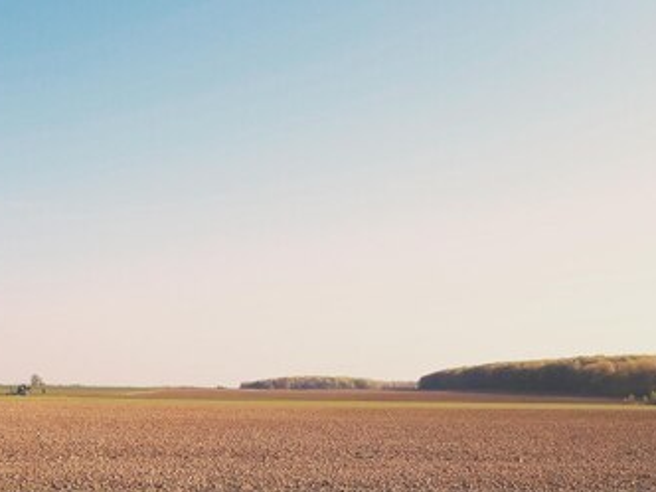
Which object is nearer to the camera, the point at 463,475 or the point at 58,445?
the point at 463,475

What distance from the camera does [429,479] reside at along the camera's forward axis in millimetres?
38660

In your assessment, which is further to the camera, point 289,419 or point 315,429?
point 289,419

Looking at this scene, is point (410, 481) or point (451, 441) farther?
point (451, 441)

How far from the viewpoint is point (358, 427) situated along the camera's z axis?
233 ft

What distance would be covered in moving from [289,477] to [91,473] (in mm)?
7237

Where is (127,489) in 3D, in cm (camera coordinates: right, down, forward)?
(-637, 773, 3315)

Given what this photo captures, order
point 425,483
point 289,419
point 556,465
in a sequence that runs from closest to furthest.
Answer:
point 425,483 < point 556,465 < point 289,419

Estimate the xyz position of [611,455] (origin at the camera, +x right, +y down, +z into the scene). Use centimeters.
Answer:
(1319, 982, 5153)

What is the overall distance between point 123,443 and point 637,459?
80.1ft

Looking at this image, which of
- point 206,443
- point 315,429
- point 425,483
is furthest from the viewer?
point 315,429

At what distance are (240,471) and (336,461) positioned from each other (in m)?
6.78

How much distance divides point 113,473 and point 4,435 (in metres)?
20.6

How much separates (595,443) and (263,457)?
21379mm

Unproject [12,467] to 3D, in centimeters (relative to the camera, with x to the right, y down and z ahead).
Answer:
(-1206, 851, 3950)

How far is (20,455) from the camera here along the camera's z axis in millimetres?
44823

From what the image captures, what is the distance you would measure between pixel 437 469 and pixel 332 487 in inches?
326

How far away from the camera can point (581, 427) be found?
245 feet

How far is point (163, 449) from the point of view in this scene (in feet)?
163

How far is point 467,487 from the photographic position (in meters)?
36.5

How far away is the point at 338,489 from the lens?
115ft

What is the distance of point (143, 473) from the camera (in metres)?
38.3

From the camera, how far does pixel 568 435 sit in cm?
6556
